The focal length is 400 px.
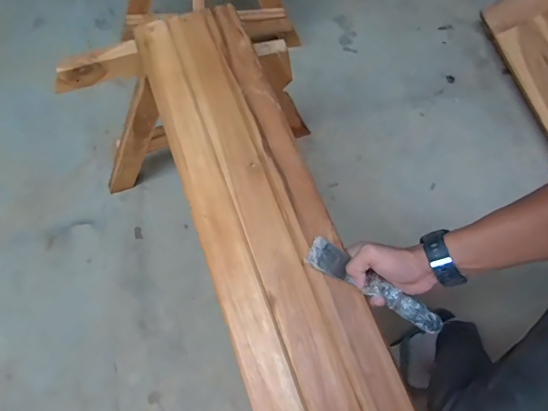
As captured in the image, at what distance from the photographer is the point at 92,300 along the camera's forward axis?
3.098 ft

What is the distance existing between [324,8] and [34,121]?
93.1 centimetres

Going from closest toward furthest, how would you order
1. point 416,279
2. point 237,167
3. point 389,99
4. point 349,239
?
point 416,279 < point 237,167 < point 349,239 < point 389,99

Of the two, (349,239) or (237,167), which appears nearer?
(237,167)

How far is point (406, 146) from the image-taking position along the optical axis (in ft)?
3.784

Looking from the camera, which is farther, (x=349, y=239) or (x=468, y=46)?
(x=468, y=46)

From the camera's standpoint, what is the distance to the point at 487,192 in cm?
108.3

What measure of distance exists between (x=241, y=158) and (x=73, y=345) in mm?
653

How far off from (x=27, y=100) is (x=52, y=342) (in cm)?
64.3

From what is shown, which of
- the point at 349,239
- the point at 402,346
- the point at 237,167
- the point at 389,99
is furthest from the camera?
the point at 389,99

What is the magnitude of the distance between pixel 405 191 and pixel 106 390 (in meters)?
0.882

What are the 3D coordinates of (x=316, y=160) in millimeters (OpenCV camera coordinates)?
(118, -126, 1123)

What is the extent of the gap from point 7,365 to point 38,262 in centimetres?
23.6

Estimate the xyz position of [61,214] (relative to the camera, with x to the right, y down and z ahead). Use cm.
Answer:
(-54.2, 2.4, 101.2)

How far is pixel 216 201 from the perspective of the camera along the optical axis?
1.829 ft

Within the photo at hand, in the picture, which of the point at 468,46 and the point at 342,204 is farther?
the point at 468,46

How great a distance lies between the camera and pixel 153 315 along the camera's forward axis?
943mm

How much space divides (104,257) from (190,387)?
0.372m

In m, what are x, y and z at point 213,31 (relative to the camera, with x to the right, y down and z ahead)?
(-0.102, -0.294, 0.677)

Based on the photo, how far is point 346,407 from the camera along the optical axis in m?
0.473

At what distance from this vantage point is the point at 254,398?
47.1 centimetres

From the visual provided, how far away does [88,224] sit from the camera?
101.2cm

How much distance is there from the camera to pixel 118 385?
2.905 feet
